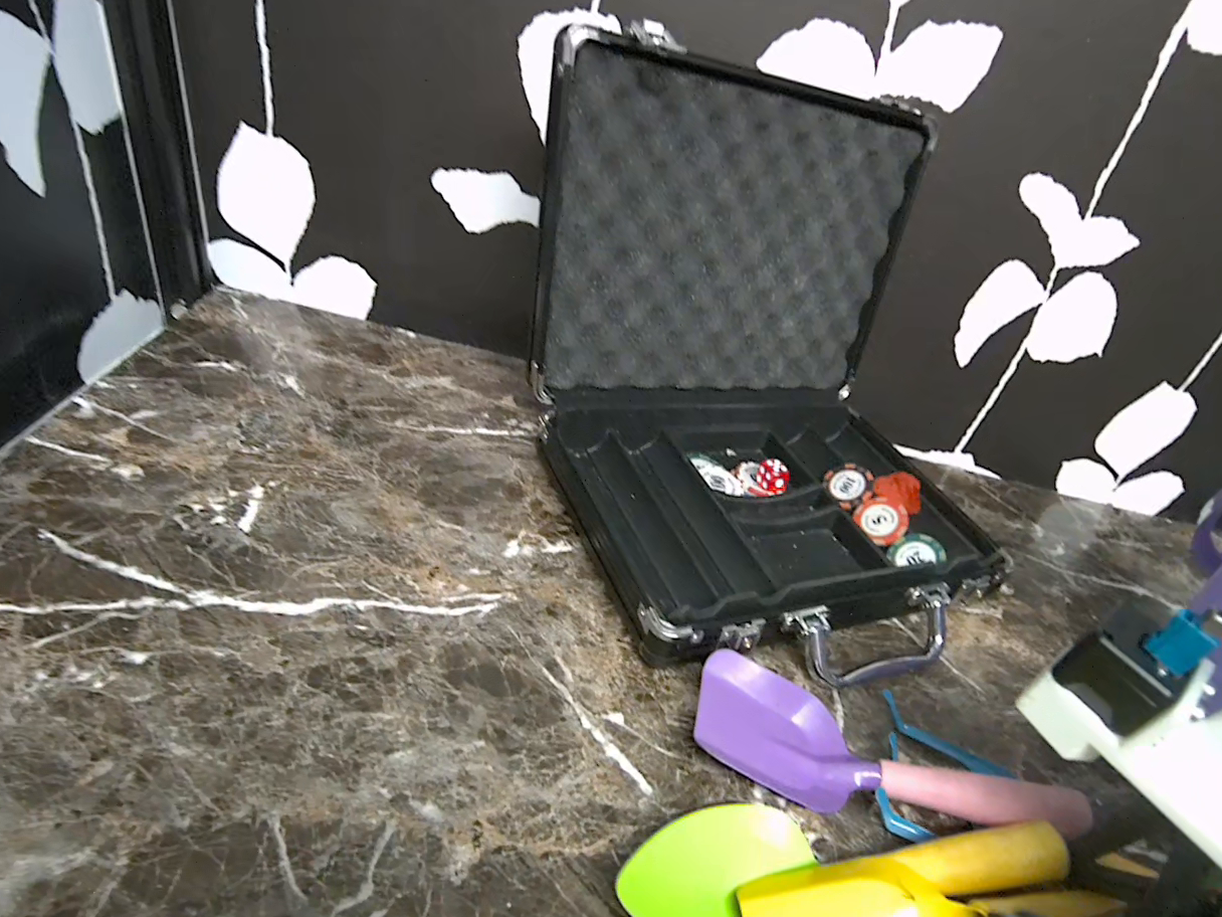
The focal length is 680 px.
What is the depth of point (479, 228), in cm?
55.9
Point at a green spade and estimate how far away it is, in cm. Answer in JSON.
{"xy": [732, 843], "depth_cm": 29.5}
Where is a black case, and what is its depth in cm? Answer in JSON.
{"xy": [732, 185], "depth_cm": 46.4}
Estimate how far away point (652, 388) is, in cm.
51.8
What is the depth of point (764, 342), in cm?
54.5
